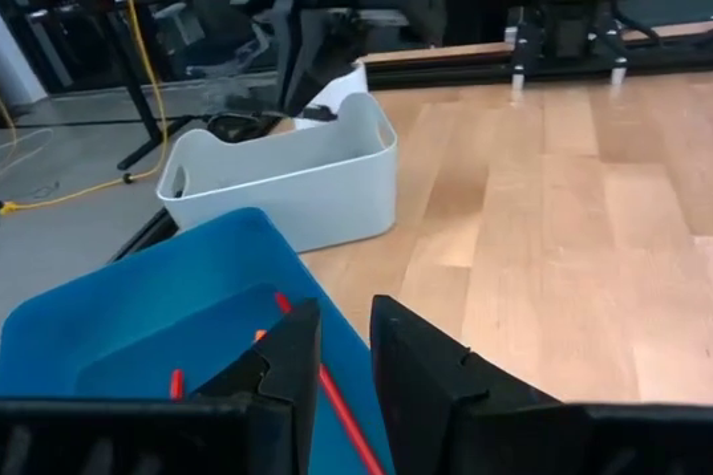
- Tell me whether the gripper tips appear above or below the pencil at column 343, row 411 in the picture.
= above
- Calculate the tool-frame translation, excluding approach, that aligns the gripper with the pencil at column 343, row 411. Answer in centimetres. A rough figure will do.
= right by 1, down by 12
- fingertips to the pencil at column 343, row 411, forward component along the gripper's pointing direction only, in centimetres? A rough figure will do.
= 10
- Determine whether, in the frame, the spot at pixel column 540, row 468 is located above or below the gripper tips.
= below
